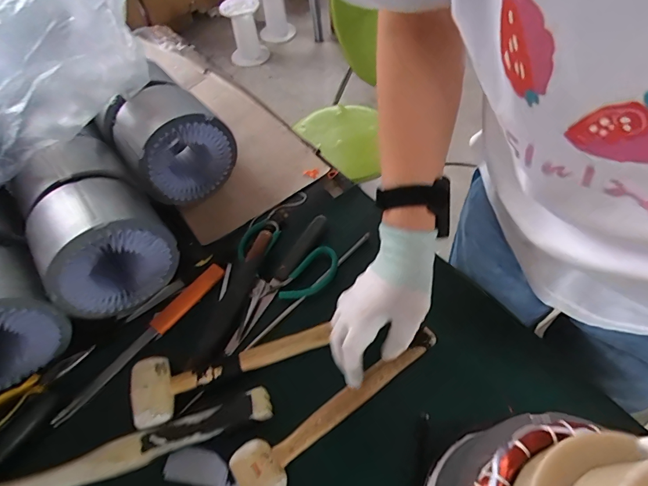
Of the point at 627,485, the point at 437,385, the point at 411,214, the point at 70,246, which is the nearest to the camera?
the point at 627,485

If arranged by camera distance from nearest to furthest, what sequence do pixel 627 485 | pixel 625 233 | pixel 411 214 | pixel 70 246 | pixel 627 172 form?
pixel 627 485 < pixel 627 172 < pixel 625 233 < pixel 411 214 < pixel 70 246

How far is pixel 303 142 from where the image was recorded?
0.74m

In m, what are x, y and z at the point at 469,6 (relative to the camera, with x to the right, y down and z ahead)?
(0.082, -0.133, 0.222)

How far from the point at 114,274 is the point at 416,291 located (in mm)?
384

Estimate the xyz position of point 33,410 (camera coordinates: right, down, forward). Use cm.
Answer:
(-35.6, 20.6, 48.4)

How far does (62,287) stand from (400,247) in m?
0.40

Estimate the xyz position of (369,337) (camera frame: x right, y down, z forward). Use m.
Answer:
(0.046, 0.094, 0.393)

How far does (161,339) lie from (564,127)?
1.656 ft

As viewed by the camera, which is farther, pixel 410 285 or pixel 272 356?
pixel 272 356

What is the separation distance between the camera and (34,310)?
467 millimetres

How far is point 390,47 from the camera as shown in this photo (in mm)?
353

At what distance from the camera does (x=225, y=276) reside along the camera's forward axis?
571 millimetres

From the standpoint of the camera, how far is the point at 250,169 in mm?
698

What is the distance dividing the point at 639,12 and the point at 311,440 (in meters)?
0.42

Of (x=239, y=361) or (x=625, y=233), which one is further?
(x=239, y=361)

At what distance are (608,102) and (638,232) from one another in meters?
0.09

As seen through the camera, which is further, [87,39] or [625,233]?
[87,39]

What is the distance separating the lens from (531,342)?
546mm

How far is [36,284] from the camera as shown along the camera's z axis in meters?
0.47

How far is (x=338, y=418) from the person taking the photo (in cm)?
43.2

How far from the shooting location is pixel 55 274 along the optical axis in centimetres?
46.0

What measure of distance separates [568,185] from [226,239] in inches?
19.05
